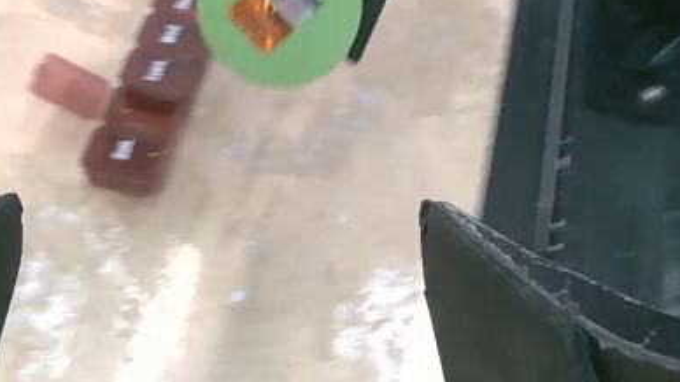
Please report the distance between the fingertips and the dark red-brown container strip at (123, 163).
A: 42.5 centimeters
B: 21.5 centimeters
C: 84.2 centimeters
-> B
